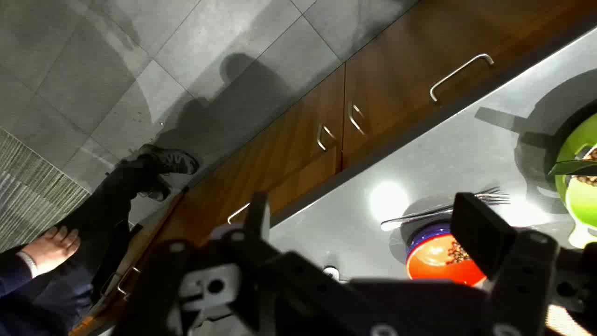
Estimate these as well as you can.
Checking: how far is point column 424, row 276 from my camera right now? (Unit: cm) Roughly 62.4 centimetres.
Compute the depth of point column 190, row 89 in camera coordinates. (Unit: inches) Roughly 58.0 inches.
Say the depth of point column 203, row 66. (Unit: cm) Roughly 140.8 centimetres.
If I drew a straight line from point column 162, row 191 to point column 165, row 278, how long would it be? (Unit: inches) Roughly 70.2 inches.
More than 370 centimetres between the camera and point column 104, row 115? No.
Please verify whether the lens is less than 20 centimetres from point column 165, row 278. Yes.
